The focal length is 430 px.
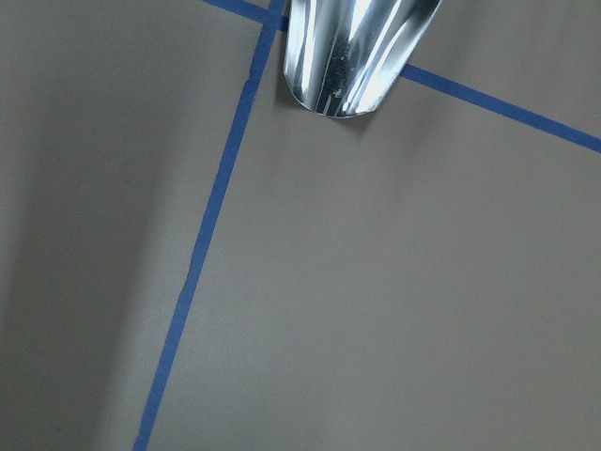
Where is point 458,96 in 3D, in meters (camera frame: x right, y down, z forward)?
(0.120, -0.097, 0.328)

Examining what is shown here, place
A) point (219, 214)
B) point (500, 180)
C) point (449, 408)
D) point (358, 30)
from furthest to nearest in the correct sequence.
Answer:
point (449, 408), point (500, 180), point (219, 214), point (358, 30)

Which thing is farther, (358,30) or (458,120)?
(458,120)

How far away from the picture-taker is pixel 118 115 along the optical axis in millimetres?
299

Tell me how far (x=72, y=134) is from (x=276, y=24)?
160 millimetres

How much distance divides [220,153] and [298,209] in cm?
7.0

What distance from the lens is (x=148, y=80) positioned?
0.979 ft

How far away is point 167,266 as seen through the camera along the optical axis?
1.050 feet

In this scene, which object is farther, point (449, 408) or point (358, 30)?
point (449, 408)

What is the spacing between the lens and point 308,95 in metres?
0.303

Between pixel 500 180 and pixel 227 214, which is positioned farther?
pixel 500 180

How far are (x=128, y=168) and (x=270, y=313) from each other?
0.491 feet

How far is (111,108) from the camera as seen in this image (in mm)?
298

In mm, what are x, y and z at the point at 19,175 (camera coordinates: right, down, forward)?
(-193, -33, 297)

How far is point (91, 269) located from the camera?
313 mm

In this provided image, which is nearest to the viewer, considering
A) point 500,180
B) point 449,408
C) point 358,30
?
point 358,30

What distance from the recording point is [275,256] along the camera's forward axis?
1.081 feet

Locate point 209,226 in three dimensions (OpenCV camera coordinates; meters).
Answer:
(-0.067, 0.002, 0.319)

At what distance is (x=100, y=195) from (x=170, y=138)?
6.4cm

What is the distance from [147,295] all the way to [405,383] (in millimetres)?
219

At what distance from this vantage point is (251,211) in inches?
12.67

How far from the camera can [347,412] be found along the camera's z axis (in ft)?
1.172

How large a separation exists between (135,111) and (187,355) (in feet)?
0.604
